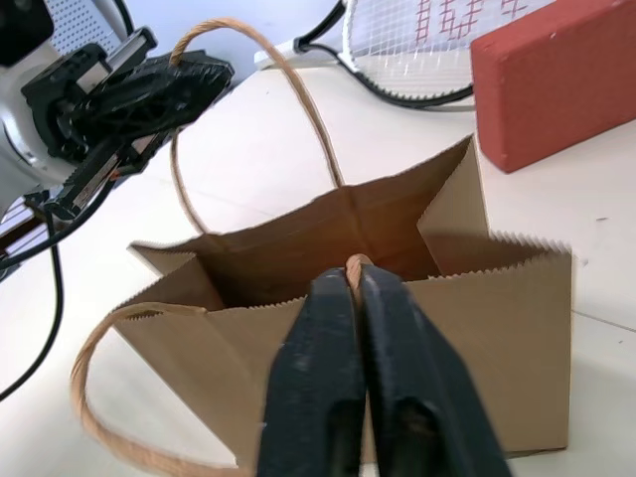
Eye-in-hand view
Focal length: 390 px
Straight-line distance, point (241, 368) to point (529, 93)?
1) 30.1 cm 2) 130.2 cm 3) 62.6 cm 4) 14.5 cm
1
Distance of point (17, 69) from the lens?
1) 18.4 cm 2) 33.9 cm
1
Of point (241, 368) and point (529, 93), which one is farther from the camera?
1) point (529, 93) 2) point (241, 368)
1
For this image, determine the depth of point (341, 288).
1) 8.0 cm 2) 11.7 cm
1
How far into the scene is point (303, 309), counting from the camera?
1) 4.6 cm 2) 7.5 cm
2
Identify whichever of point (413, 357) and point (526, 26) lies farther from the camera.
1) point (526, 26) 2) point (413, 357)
1
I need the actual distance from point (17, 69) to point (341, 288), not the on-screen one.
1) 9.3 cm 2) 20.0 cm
2
